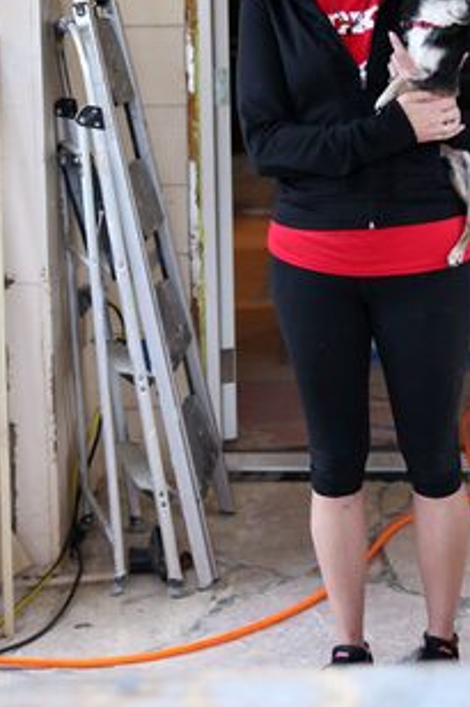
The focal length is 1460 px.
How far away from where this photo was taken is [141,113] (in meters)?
3.82

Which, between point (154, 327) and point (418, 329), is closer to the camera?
point (418, 329)

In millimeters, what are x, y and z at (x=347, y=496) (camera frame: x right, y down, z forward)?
(216, 275, 2809)

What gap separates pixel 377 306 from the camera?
2.62 meters

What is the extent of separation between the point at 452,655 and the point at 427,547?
22 cm

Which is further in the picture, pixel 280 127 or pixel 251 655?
pixel 251 655

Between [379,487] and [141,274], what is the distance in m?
1.24

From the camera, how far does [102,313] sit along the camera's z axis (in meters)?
3.58

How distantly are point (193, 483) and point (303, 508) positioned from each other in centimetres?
70

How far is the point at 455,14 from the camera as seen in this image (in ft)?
8.10

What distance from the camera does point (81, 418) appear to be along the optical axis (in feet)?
13.0

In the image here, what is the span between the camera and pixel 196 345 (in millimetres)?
4154

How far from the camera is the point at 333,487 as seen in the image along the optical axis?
9.19ft

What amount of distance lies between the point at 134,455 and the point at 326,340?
49.2 inches

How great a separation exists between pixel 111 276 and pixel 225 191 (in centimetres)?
77

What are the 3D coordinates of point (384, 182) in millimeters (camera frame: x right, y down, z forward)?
(263, -301, 2560)

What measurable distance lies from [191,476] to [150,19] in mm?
1397

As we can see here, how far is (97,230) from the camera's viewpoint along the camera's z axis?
11.8ft

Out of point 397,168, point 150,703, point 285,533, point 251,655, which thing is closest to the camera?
point 150,703

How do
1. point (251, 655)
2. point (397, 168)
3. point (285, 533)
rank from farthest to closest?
point (285, 533), point (251, 655), point (397, 168)

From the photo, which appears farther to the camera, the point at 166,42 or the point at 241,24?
the point at 166,42

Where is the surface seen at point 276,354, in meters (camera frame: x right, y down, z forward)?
(0.17, 0.00, 5.94)
